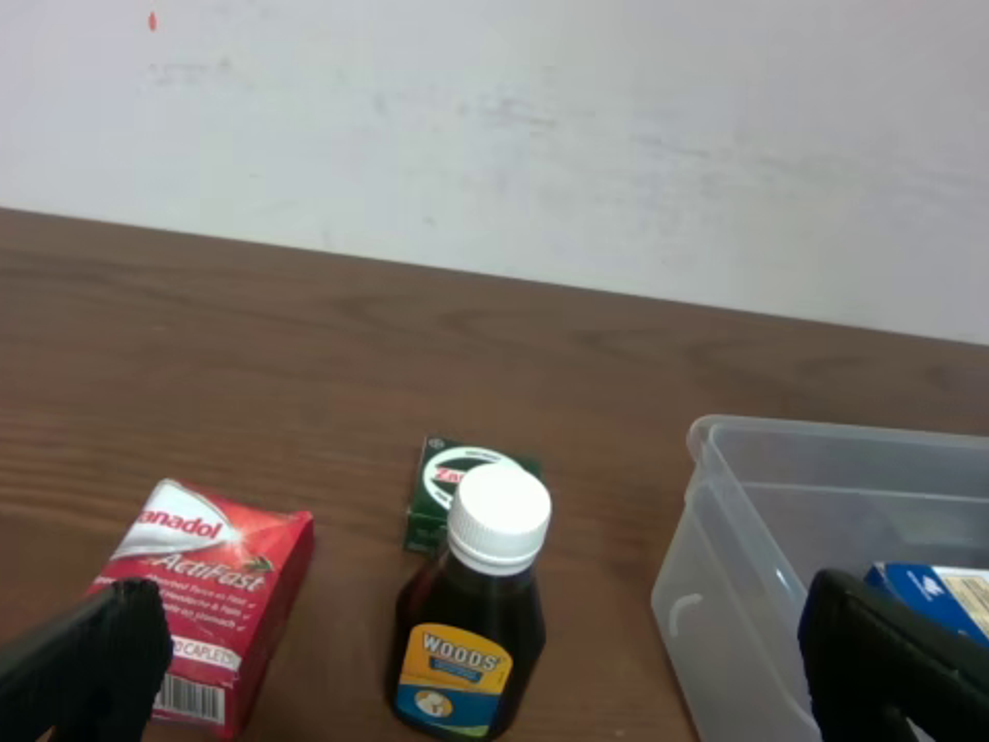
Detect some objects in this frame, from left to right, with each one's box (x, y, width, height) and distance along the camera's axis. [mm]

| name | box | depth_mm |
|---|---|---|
| brown medicine bottle | [385, 464, 165, 278] | 214 |
| dark green box | [404, 437, 138, 115] | 340 |

